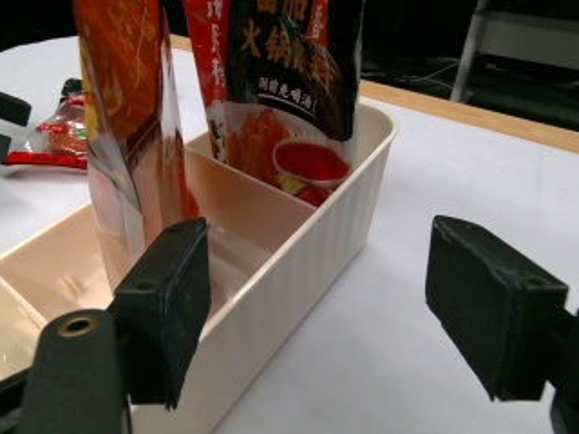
**Question:** Is the spot at pixel column 442, row 51 more in the foreground than the spot at pixel column 225, row 134?
**Answer:** no

**Question:** For this image, determine the depth of the spot at pixel column 100, row 286. Roughly is fine.
**Answer:** approx. 248mm

**Question:** Find which of the spot at pixel column 317, row 411 and the spot at pixel column 464, row 239 lies farther from the camera.
**Answer:** the spot at pixel column 317, row 411

**Question:** What distance separates the spot at pixel column 256, row 73 from the camera? Roughly is fine.
**Answer:** approx. 211mm

**Question:** Quick one: depth of the spot at pixel column 254, row 205? Roughly is fine.
**Answer:** approx. 242mm

